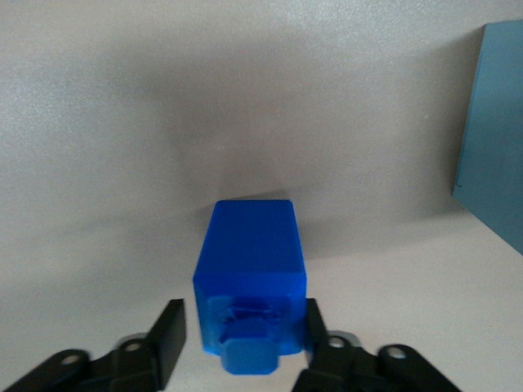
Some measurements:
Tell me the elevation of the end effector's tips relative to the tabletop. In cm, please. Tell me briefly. The fingertips are 4.9 cm off the tabletop.
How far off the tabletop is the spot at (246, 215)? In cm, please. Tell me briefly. The spot at (246, 215) is 1.8 cm above the tabletop.
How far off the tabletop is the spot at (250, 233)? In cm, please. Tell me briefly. The spot at (250, 233) is 3.5 cm above the tabletop.
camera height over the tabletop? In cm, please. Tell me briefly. The camera is 16.6 cm above the tabletop.
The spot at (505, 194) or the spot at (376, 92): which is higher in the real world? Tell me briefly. Of the spot at (505, 194) and the spot at (376, 92), the spot at (505, 194) is higher.
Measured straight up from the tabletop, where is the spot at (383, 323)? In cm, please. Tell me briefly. The spot at (383, 323) is 0.0 cm above the tabletop.
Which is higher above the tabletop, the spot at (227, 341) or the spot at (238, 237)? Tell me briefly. Of the spot at (227, 341) and the spot at (238, 237), the spot at (227, 341) is higher.
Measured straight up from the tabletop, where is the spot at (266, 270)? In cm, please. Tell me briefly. Relative to the tabletop, the height of the spot at (266, 270) is 6.4 cm.
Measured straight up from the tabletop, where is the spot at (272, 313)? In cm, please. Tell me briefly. Measured up from the tabletop, the spot at (272, 313) is at 7.4 cm.
